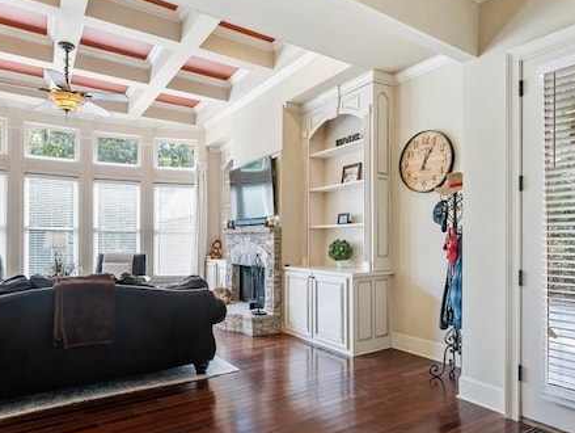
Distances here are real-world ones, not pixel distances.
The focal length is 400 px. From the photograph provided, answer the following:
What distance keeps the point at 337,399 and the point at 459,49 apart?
116 inches

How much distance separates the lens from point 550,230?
2743 millimetres

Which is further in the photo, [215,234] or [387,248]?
[215,234]

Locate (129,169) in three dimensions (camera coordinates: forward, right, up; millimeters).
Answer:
(8072, -3143, 908)

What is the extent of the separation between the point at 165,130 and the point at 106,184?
1.60 m

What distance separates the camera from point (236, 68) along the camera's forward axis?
20.9 feet

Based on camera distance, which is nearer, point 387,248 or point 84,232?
point 387,248

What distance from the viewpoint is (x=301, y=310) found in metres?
5.24

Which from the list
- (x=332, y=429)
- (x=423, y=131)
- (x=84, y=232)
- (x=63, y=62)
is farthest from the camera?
(x=84, y=232)

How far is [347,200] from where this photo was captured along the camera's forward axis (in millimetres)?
5425

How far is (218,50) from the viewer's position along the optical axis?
515cm

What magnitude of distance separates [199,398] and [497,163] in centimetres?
302

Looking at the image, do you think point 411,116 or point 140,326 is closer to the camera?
point 140,326

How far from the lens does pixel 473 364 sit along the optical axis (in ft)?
10.4

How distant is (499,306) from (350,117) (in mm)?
3242

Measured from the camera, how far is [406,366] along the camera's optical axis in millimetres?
4032

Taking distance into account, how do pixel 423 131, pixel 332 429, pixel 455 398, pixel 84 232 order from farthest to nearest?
1. pixel 84 232
2. pixel 423 131
3. pixel 455 398
4. pixel 332 429

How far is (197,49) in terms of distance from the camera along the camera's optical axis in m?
5.01

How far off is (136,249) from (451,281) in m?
6.30

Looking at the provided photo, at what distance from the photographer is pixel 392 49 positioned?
13.8 feet

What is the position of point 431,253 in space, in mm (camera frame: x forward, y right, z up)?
(4369, 1581, -415)

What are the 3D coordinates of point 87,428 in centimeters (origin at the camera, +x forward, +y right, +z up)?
(276, -140, -148)

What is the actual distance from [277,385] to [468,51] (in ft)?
10.6
